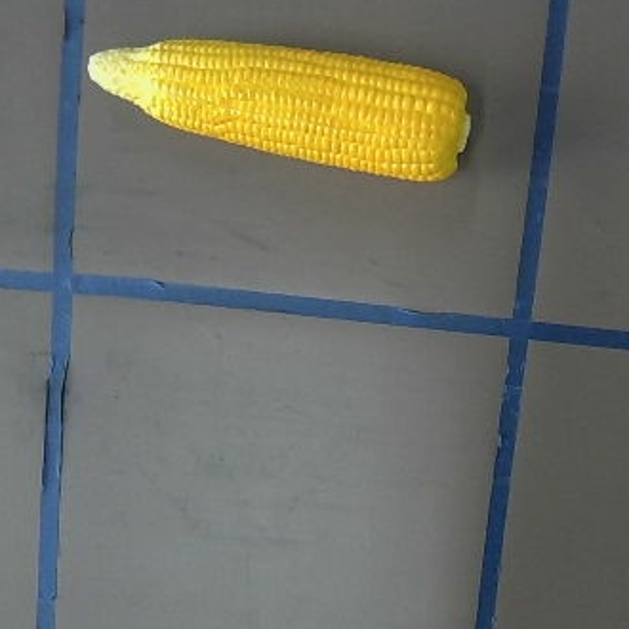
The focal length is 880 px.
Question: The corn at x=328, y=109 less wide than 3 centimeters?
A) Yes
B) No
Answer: B

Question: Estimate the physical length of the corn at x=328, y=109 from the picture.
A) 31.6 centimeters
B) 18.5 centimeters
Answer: B

